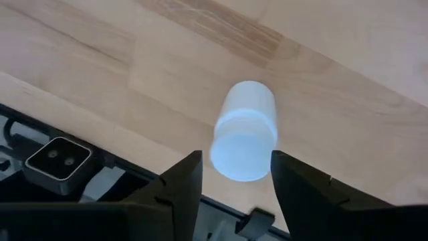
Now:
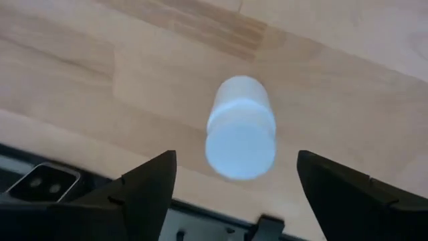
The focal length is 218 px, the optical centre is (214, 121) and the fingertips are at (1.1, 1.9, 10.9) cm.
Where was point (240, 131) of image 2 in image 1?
[243, 140]
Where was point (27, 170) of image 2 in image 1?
[45, 141]
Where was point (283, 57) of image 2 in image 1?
[295, 67]
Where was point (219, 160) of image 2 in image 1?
[222, 164]
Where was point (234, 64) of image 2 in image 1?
[247, 68]
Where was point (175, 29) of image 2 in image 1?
[195, 29]
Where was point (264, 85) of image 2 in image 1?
[273, 91]
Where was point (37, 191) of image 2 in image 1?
[53, 162]
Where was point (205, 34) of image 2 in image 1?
[223, 37]
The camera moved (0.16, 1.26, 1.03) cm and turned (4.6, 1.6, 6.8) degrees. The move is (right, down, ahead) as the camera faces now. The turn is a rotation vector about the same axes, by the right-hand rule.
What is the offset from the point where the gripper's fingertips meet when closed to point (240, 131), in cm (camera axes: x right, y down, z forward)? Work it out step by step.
Same point in image 1: (243, 140)
Lens distortion: small
With the camera's turn undone = (243, 140) rotated by (-4.6, -1.6, -6.8) degrees = (240, 154)
Disparity in y = 154 - 131 = 23 px
Pixels from centre = 154 - 121 = 33 px
Depth = (focal length * move down - pixels from centre * move ahead) / disparity = (218 * 1.26 - 33 * 1.03) / 23 = (274.68 - 33.99) / 23 = 240.69 / 23 = 10.5 cm
Right of the camera = (x - centre x) * depth / focal length = (240 - 214) * 10.5 / 218 = 1.3 cm
Down from the camera = (y - centre y) * depth / focal length = (131 - 121) * 10.5 / 218 = 0.5 cm
Offset = (right, down, depth) - fingertips = (1.3, 0.5, 10.5) - (1.1, 1.9, 10.9) = (0.2, -1.4, -0.4) cm
Would closing now pinch that exact spot? maybe
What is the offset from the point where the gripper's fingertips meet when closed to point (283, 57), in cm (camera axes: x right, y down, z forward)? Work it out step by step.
Same point in image 1: (295, 67)
Lens distortion: small
With the camera's turn undone = (295, 67) rotated by (-4.6, -1.6, -6.8) degrees = (281, 77)
Disparity in y = 77 - 57 = 20 px
Pixels from centre = 77 - 121 = -44 px
Depth = (focal length * move down - pixels from centre * move ahead) / disparity = (218 * 1.26 - (-44) * 1.03) / 20 = (274.68 - (-45.32)) / 20 = 320 / 20 = 16.0 cm
Right of the camera = (x - centre x) * depth / focal length = (283 - 214) * 16.0 / 218 = 5.1 cm
Down from the camera = (y - centre y) * depth / focal length = (57 - 121) * 16.0 / 218 = -4.7 cm
Offset = (right, down, depth) - fingertips = (5.1, -4.7, 16.0) - (1.1, 1.9, 10.9) = (4.0, -6.6, 5.1) cm
Would closing now pinch that exact spot? no
